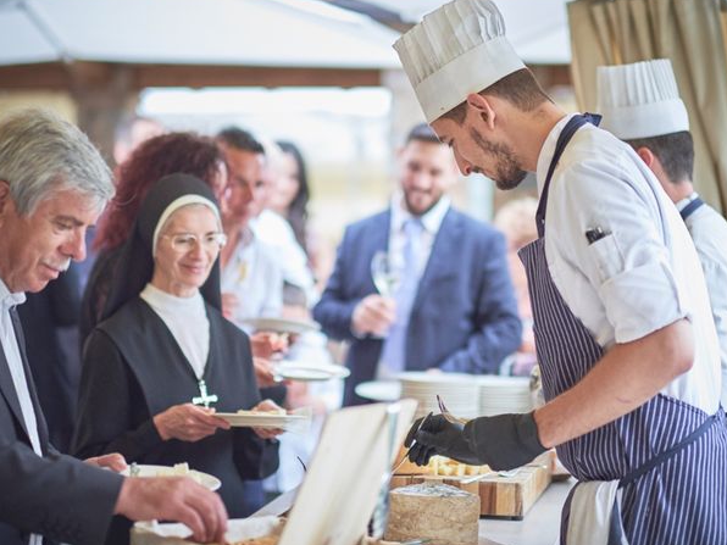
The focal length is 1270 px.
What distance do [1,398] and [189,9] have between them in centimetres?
464

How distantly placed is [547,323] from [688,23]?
1.62 m

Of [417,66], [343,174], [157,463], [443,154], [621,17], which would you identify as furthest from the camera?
[343,174]

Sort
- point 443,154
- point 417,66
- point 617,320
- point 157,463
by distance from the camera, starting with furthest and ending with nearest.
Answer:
point 443,154, point 157,463, point 417,66, point 617,320

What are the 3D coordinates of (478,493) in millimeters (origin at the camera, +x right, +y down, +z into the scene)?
(261, 499, 2869)

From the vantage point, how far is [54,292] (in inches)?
168

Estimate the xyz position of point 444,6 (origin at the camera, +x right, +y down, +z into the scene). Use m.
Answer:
(0.16, -0.51, 2.46)

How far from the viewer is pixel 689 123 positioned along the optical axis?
3635 millimetres

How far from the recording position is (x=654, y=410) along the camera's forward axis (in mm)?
2219

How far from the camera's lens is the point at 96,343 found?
3.10 meters

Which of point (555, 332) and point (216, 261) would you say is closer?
point (555, 332)

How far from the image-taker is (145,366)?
3.08 m

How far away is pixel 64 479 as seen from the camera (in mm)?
1985

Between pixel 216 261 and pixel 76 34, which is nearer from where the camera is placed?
pixel 216 261

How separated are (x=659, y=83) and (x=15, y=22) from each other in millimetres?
4199

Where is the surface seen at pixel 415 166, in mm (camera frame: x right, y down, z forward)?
(216, -442, 5295)

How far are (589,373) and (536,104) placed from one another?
0.52 metres

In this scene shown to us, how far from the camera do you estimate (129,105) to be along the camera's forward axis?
8.37 m

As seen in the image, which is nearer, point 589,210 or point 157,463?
point 589,210

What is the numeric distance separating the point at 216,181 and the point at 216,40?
10.1 ft

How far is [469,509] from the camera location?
2.40 m

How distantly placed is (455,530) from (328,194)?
14.3 m

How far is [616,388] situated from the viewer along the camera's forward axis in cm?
205
